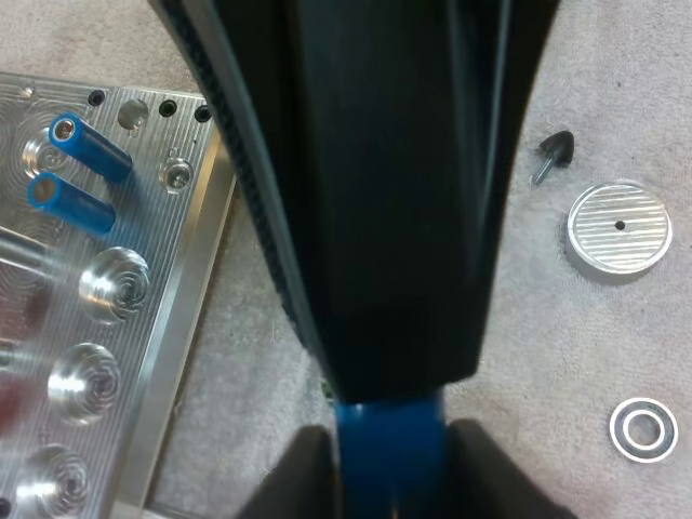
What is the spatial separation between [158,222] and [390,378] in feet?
0.971

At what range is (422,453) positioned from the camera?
8.7 centimetres

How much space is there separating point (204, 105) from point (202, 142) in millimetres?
21

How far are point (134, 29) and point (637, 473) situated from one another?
0.413m

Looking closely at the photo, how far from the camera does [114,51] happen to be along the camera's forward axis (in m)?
0.453

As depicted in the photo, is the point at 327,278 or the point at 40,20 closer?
the point at 327,278

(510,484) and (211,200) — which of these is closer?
(510,484)

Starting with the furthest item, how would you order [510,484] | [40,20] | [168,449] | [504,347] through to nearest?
[40,20] > [168,449] > [504,347] > [510,484]

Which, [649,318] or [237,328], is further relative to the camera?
[237,328]

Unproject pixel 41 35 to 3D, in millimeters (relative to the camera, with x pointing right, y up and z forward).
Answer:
(-225, 168, 469)

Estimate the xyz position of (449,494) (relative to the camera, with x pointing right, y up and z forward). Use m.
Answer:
(0.012, -0.031, 0.091)

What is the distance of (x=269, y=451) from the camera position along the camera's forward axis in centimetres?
36.8

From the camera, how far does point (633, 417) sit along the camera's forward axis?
0.332m

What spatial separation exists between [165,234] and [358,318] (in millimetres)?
285

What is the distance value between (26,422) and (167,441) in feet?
0.248

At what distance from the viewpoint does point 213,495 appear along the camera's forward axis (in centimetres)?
36.9

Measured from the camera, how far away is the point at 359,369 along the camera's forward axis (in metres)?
0.080

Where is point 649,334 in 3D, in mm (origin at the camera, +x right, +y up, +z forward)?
(149, -32, 342)

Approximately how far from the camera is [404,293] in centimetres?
8.2

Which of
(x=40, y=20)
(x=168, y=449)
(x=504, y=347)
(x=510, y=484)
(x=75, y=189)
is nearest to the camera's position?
(x=510, y=484)

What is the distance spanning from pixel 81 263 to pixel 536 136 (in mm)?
261

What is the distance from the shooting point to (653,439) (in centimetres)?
32.8

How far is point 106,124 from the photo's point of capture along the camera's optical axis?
0.370m
